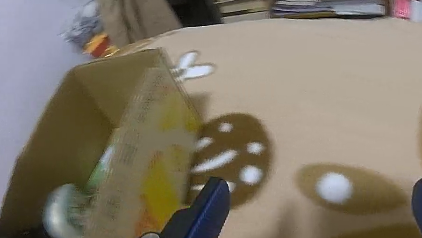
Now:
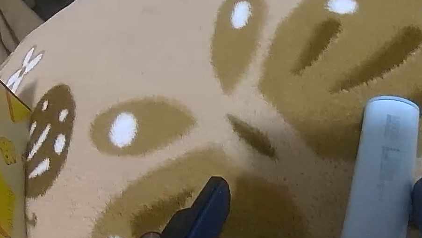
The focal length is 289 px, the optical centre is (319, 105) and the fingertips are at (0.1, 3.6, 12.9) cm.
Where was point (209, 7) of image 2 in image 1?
[411, 101]
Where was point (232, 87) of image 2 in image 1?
out of view
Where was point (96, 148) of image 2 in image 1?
[300, 194]
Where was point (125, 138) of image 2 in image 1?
[335, 196]
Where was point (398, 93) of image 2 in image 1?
out of view
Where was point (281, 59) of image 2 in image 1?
out of view
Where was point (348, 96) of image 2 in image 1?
out of view
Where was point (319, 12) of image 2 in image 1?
out of view
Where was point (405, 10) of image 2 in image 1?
out of view
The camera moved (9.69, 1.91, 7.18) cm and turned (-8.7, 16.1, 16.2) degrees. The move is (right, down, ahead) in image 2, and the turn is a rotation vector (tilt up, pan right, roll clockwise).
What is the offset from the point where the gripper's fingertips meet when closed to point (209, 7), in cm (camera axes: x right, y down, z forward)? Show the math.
Same point in image 1: (411, 101)
Lens distortion: too large to triangulate
Depth ≈ 22.3 cm
Right of the camera ≈ -9.3 cm
Down from the camera ≈ -8.3 cm
From the fingertips = (right, down, depth) - fingertips = (-9.3, -8.3, 22.3) - (0.1, 3.6, 12.9) = (-9.4, -11.9, 9.4) cm
Between the fingers? no
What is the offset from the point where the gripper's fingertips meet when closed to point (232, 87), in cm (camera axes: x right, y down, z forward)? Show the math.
Same point in image 1: out of view, so can't triangulate
Depth ≈ 17.5 cm
Right of the camera ≈ -5.5 cm
Down from the camera ≈ -1.1 cm
From the fingertips = (right, down, depth) - fingertips = (-5.5, -1.1, 17.5) - (0.1, 3.6, 12.9) = (-5.6, -4.7, 4.6) cm
Between the fingers? no
